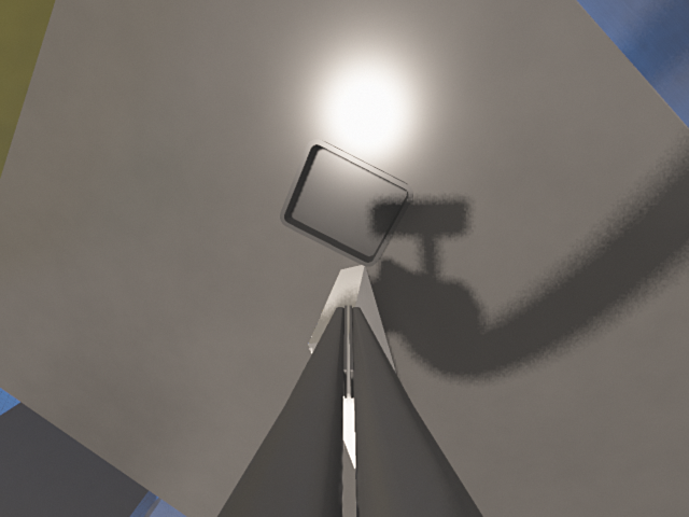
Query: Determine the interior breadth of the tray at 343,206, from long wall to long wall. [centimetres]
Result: 6.7 cm
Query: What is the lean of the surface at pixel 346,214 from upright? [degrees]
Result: 90°
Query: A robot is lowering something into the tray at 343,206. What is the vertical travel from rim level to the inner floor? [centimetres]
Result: 1.8 cm
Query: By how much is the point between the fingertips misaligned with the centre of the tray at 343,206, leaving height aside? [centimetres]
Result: 3.0 cm
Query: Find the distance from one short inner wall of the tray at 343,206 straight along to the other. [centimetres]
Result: 8.3 cm
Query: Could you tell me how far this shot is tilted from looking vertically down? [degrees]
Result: 20°
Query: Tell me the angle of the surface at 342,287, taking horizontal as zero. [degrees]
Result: 90°
